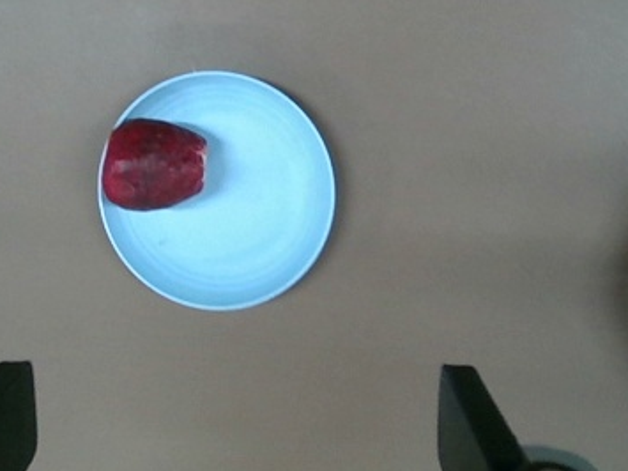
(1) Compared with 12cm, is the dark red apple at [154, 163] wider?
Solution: no
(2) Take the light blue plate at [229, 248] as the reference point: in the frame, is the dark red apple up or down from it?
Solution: up
